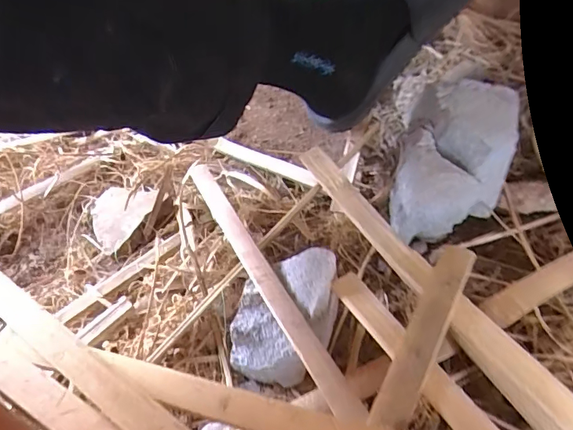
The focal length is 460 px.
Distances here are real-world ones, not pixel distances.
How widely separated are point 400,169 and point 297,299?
0.200m

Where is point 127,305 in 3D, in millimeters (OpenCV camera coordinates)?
(-150, 85, 434)

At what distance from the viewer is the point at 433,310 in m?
0.331

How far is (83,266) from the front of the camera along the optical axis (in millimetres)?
490

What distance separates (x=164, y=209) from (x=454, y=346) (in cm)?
32.1

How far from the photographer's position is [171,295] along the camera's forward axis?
1.437 ft

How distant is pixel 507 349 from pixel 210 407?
0.659 ft

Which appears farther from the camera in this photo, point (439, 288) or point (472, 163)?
point (472, 163)

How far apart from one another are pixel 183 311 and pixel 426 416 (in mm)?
223

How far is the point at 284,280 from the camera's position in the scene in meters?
0.393

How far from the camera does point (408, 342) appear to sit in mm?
316

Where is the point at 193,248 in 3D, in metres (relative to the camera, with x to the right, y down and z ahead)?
(-0.088, 0.032, 0.436)

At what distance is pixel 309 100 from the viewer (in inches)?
18.95

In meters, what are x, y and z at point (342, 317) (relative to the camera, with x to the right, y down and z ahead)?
(0.051, 0.094, 0.421)

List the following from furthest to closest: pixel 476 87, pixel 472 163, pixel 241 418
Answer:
pixel 476 87 > pixel 472 163 > pixel 241 418

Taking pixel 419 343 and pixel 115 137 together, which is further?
pixel 115 137

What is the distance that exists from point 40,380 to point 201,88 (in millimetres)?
257

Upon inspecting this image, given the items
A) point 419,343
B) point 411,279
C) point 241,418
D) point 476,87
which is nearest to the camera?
point 241,418

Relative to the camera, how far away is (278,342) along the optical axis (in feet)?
1.210

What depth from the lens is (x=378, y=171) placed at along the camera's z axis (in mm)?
554

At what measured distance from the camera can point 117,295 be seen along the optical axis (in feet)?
1.458

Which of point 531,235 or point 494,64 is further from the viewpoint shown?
point 494,64

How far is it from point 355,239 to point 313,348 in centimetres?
16.5
